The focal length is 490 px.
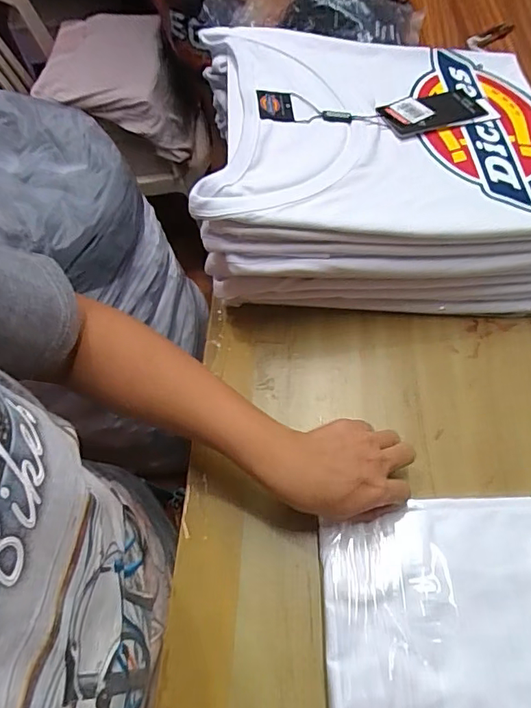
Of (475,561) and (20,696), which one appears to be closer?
(20,696)

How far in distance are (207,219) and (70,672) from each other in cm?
29.4

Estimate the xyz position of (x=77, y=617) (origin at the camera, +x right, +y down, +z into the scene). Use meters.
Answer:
(-0.090, 0.127, 0.250)

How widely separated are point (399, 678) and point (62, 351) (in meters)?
0.32

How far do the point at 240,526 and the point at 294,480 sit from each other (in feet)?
0.27

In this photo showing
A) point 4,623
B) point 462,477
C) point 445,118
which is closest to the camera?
point 4,623

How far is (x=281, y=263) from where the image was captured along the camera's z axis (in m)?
0.41

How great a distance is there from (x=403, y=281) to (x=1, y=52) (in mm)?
1205

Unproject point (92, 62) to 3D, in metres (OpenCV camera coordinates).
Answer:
(-0.394, -0.672, 1.120)

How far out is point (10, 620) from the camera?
0.699ft

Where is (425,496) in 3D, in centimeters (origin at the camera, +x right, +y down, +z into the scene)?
(13.2, 11.7, 40.1)

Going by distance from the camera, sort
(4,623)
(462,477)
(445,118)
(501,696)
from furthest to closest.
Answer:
1. (445,118)
2. (462,477)
3. (501,696)
4. (4,623)

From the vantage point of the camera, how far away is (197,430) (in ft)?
1.19

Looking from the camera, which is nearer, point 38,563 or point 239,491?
point 38,563

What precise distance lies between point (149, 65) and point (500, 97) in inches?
35.34

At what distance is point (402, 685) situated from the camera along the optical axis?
1.084 feet

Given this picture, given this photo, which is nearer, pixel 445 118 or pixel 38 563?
pixel 38 563

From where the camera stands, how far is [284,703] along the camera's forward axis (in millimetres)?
347

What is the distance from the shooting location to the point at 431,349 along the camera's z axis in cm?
46.6

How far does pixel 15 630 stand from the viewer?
0.21 meters

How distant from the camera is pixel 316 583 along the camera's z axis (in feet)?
1.24

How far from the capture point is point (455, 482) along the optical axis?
1.343 feet

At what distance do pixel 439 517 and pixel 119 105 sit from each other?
1090 mm
